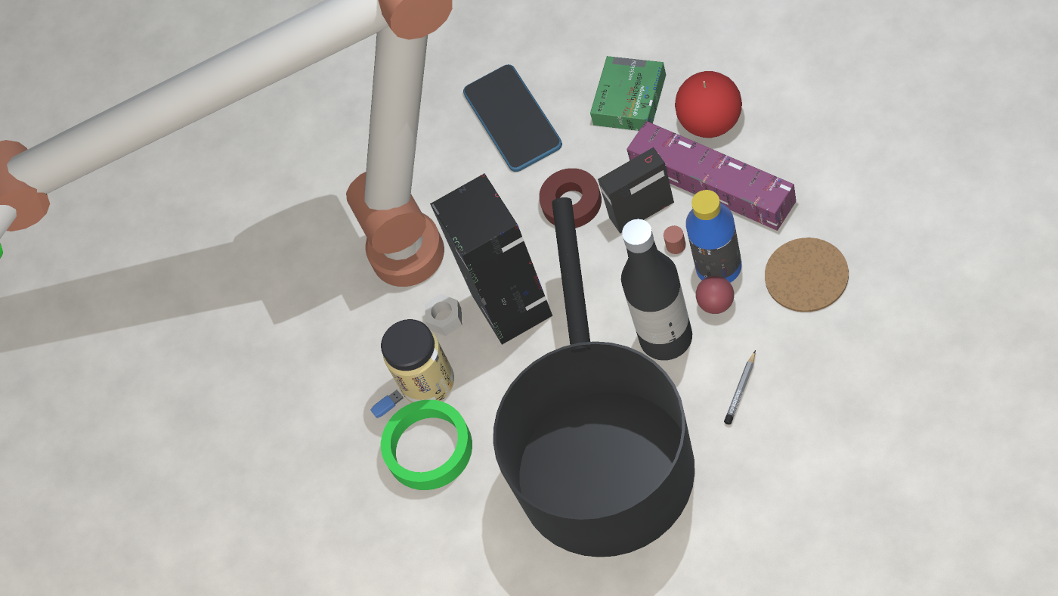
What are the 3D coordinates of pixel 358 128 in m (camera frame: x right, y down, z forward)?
(-0.210, -0.208, 2.275)

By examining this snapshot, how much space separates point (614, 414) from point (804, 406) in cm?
20.7

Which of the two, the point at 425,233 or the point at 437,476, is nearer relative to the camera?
the point at 437,476

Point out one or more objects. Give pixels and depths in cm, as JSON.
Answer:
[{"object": "plug", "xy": [386, 404], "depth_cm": 207.3}, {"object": "ball", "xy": [714, 294], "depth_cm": 202.4}]

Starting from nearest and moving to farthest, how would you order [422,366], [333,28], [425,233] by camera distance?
[333,28] → [422,366] → [425,233]

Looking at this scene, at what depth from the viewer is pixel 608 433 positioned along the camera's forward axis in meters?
2.009

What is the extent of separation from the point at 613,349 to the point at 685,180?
0.275 m

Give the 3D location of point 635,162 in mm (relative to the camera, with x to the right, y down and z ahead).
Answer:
(119, -152, 2070)

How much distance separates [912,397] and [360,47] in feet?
2.753

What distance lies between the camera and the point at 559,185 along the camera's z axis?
2156mm

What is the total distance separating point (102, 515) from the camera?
208.5cm

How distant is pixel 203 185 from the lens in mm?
2279

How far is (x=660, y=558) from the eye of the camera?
1.933 meters

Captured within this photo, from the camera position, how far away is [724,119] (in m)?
2.120

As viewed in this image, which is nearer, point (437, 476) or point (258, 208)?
point (437, 476)

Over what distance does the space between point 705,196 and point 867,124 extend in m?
0.280

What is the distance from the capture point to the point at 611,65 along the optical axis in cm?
221.3

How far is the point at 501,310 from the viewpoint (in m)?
2.034
